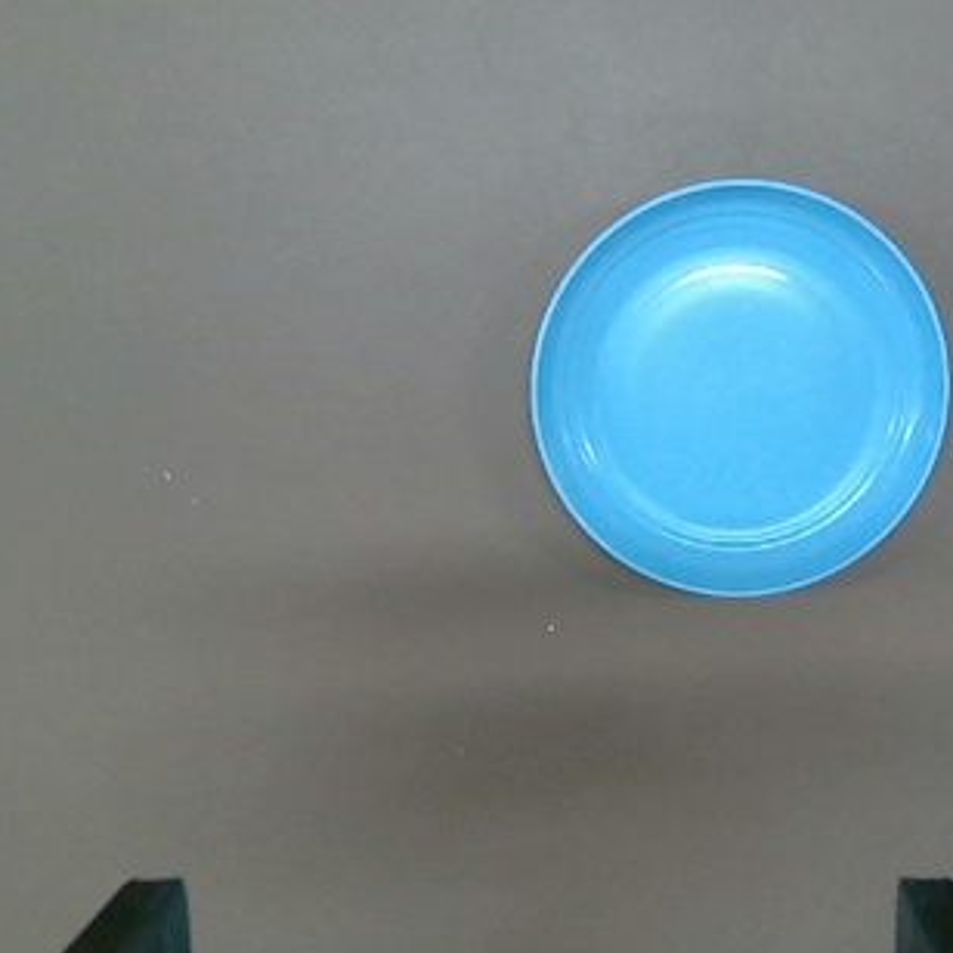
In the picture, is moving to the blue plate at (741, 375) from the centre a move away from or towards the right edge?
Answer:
towards
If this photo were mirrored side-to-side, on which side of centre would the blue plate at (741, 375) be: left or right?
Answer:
left
